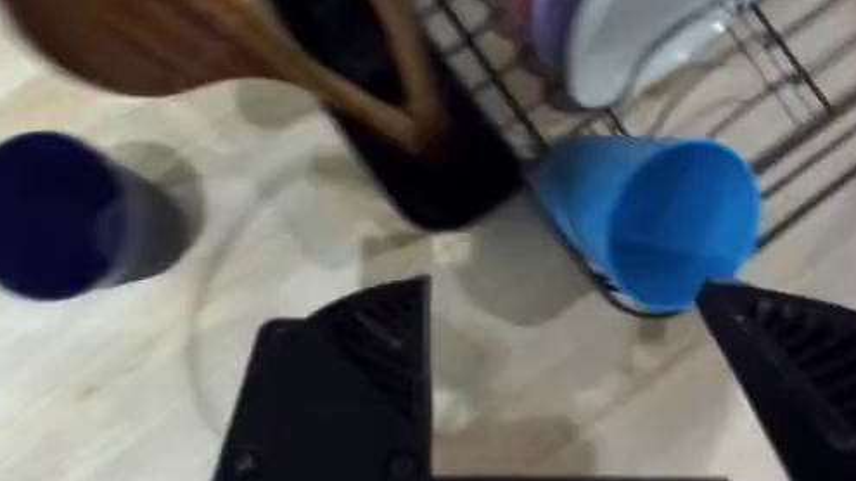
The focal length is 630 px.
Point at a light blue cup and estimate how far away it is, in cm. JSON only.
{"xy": [649, 199], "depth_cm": 34.5}
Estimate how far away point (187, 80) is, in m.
0.206
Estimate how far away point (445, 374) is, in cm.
38.1
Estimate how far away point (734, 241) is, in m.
0.288
